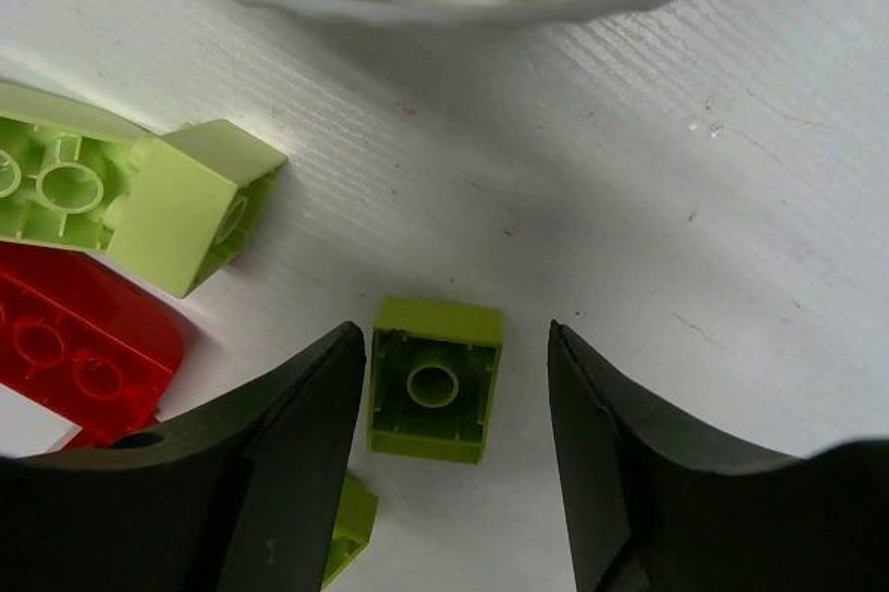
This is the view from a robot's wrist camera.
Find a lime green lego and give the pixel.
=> (436, 378)
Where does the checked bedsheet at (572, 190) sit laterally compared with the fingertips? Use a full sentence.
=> I can't find the checked bedsheet in this picture.
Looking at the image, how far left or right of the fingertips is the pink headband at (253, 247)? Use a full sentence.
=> There isn't a pink headband in this view.
